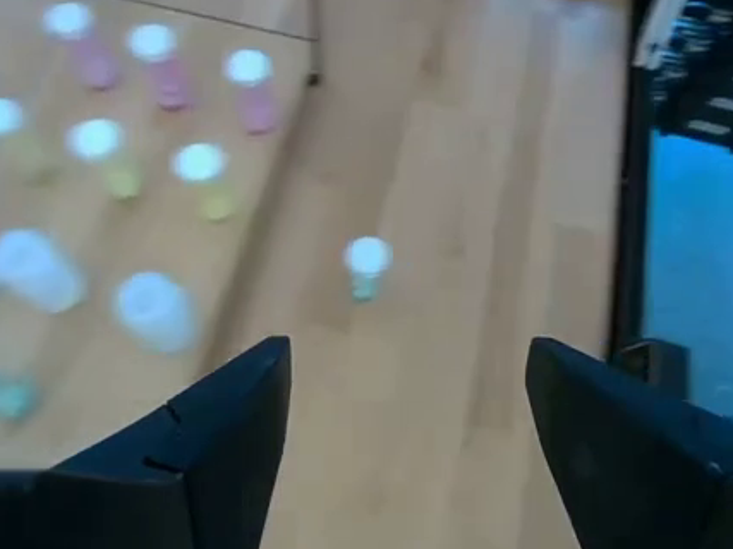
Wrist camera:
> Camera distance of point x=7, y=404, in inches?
12.5 inches
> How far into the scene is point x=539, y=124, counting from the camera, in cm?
50.2 centimetres
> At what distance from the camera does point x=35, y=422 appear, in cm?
32.9 centimetres
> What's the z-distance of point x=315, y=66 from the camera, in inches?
19.7 inches
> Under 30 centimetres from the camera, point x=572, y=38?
No
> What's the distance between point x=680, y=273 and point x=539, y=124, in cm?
106.1 centimetres
